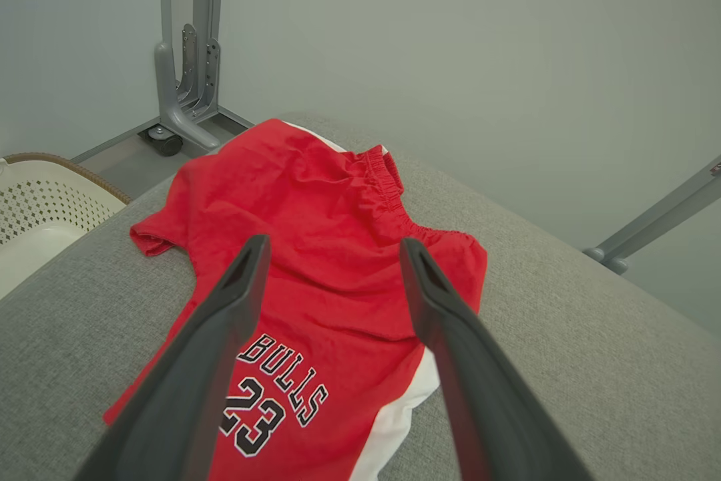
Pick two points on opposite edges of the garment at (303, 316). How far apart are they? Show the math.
Real size ≈ 22.1 cm
Edge pixels: (135, 224), (435, 388)
Size in the image = √((435 - 135)² + (388 - 224)²) = 342 px
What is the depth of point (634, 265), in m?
0.642
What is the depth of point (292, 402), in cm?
17.6
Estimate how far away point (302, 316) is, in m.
0.205
